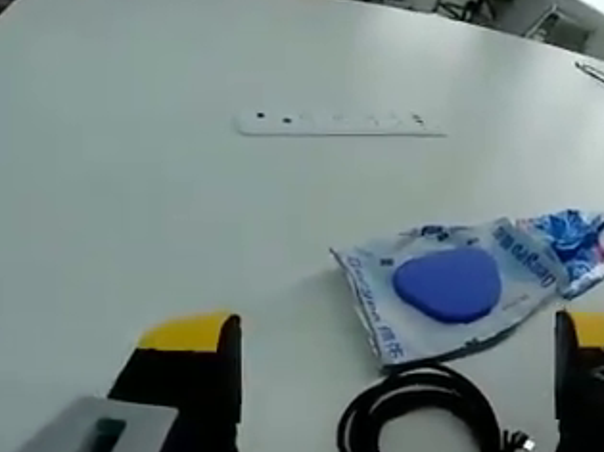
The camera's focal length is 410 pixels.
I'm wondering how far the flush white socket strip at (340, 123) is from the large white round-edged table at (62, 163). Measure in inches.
13.5
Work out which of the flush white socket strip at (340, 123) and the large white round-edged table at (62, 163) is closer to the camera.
large white round-edged table
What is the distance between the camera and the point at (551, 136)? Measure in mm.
618
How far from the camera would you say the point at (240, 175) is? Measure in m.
0.405
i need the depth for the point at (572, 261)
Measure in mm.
384
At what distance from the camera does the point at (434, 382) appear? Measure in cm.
27.3
